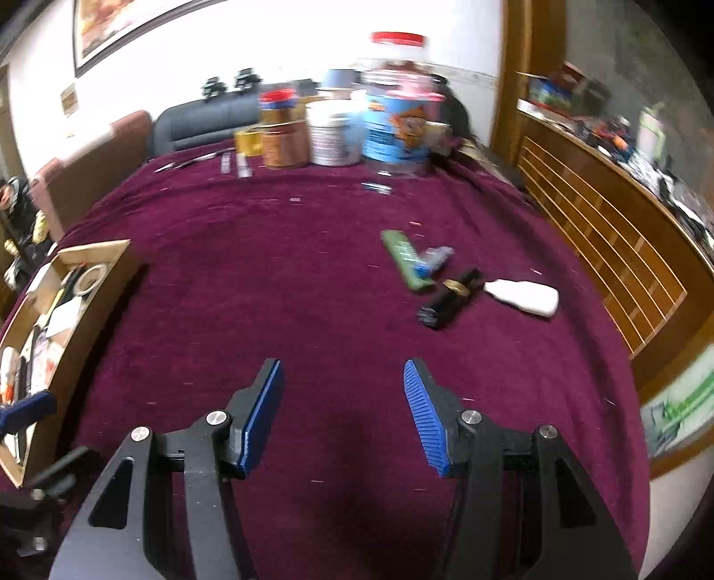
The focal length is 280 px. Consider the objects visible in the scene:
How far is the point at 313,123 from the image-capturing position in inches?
14.59

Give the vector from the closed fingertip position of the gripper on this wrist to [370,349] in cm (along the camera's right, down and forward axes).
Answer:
(1.9, 0.3, 6.4)

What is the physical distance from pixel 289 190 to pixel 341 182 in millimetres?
74

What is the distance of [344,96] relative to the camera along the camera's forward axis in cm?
41.3

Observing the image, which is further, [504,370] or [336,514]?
[504,370]

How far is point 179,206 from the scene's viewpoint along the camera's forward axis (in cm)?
35.6

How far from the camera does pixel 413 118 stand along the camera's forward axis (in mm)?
311

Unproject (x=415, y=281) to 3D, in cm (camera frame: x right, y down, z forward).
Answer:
(6.0, -1.0, 22.1)

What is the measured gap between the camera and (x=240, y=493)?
12.4 centimetres

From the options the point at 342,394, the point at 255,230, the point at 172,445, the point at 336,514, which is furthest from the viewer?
the point at 255,230

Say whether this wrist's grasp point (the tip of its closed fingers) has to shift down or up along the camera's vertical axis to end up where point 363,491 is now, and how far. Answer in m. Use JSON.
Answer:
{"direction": "down", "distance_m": 0.076}

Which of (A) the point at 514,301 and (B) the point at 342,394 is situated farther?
(A) the point at 514,301

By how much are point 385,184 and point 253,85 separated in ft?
4.525

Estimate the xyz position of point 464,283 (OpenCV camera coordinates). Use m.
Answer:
(0.100, -0.008, 0.212)

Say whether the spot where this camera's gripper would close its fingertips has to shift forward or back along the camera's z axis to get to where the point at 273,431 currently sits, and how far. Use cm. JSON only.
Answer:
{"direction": "forward", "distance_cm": 2.4}

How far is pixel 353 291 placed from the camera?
0.231 metres

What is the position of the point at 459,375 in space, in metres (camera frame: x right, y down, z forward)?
(0.082, 0.057, 0.174)

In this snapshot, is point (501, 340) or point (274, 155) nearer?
point (501, 340)

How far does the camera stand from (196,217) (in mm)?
328

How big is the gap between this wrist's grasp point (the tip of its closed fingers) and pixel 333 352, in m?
0.063

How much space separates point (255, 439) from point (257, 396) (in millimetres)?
17

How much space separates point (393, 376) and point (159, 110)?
204.5 cm

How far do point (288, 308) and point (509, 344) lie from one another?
18.1 cm

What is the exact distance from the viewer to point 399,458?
14.0cm

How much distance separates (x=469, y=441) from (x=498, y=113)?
5.338 ft

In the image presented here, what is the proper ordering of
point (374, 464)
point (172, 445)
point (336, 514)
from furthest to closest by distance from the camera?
point (374, 464) > point (336, 514) > point (172, 445)

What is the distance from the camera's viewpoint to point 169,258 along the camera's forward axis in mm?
270
